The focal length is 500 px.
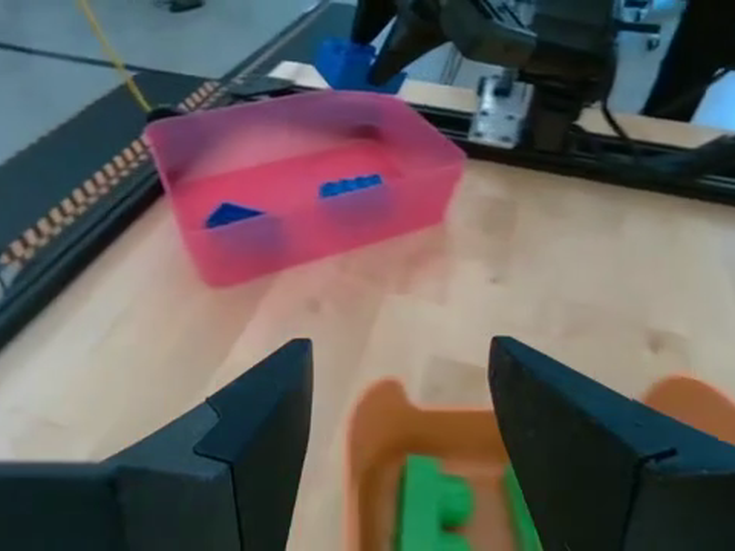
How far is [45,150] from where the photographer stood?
81.58 inches

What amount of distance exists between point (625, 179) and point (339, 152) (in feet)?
1.010

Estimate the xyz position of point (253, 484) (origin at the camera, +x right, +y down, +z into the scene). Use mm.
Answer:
(-15, 28, 65)

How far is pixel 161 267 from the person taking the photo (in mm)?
420

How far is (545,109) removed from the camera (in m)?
0.518

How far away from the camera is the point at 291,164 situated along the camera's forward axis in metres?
0.539

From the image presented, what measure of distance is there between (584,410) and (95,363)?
1.179ft

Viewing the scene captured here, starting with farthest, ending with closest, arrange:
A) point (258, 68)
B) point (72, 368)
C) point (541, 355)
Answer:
point (258, 68), point (72, 368), point (541, 355)

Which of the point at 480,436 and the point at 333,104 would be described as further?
the point at 333,104

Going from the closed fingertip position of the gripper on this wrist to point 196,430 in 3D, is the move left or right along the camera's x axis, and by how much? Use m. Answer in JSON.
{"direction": "left", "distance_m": 0.030}

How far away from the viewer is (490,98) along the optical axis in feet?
2.008

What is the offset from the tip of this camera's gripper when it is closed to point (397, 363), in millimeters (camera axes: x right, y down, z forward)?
(14, 43, 250)

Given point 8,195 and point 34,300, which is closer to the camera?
point 34,300

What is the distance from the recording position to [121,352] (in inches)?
13.98

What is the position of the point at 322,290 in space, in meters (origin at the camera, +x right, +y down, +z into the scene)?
(-0.037, 0.012, 0.409)

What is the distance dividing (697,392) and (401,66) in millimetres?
273

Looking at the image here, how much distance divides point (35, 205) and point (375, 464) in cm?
199.7

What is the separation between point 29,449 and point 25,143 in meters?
2.342

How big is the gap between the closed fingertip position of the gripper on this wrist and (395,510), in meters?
0.192

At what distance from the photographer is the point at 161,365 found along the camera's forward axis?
13.75 inches

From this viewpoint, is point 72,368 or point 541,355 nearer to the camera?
point 541,355

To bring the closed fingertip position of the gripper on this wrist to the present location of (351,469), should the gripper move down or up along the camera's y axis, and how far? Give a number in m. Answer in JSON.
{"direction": "down", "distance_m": 0.070}

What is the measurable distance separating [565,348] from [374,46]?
10.54 inches

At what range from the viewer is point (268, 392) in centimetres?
7.8

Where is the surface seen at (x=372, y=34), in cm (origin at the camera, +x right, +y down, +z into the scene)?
(0.4, -17.8, 36.6)

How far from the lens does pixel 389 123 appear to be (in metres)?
0.539

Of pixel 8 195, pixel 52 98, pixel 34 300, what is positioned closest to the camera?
pixel 34 300
